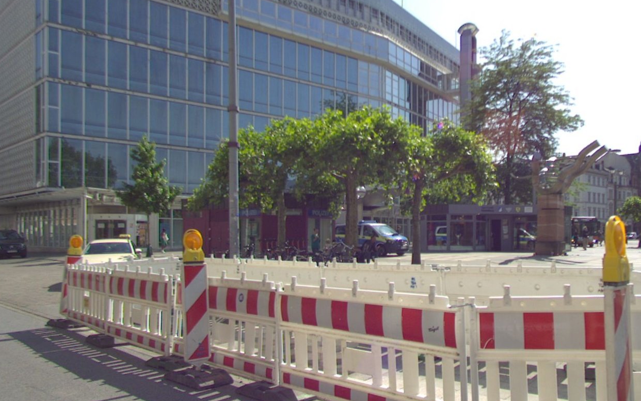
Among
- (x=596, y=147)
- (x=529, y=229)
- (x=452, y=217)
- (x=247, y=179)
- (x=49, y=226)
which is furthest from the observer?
(x=49, y=226)

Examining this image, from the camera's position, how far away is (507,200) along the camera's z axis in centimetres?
4900

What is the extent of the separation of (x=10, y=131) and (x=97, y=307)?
159 feet

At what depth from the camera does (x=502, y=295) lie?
5.88 metres

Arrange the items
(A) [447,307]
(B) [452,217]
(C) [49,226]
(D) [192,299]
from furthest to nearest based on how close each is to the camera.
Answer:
(C) [49,226]
(B) [452,217]
(A) [447,307]
(D) [192,299]

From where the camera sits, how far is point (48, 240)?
4524cm

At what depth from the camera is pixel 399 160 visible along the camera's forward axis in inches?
740

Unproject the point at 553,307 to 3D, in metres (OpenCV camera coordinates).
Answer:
(2.60, 1.16, 5.45)

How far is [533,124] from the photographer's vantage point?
49557 millimetres

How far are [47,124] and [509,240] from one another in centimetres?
3619

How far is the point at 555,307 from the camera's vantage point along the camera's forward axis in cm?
542

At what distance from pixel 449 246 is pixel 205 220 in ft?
50.7

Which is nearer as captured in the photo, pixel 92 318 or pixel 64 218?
pixel 92 318

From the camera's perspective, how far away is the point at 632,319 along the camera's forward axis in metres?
4.75

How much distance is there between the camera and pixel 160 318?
1061cm

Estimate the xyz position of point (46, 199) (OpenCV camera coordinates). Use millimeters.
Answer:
(-18629, -21, 37978)

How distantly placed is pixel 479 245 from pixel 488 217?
6.54ft

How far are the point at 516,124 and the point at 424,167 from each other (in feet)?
118

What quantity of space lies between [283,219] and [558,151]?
37.6 meters

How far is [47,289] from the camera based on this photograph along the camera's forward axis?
58.2ft

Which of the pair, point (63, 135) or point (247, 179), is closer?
point (247, 179)

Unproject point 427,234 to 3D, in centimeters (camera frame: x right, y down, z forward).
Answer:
(1480, 451, 6969)

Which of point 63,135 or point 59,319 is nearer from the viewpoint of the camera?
point 59,319
